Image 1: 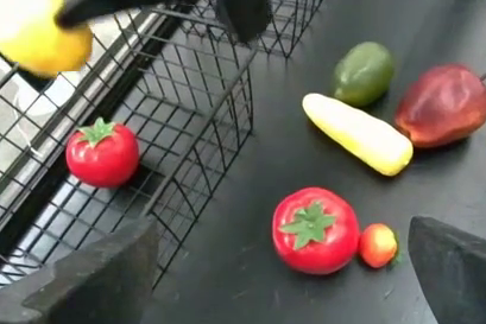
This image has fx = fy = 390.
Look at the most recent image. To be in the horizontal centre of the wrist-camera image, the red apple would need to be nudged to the left.
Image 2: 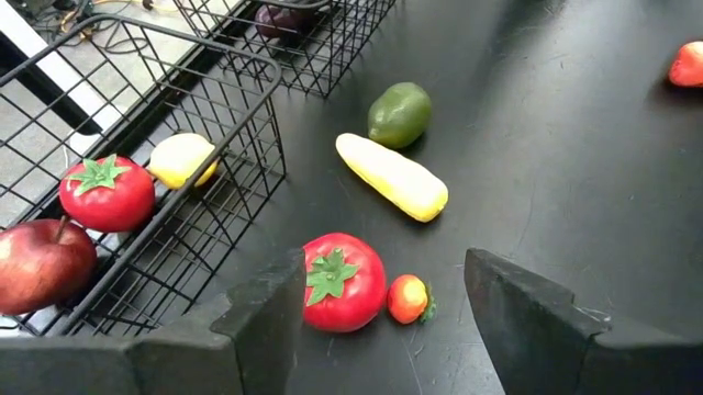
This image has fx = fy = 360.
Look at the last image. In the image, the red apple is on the left.
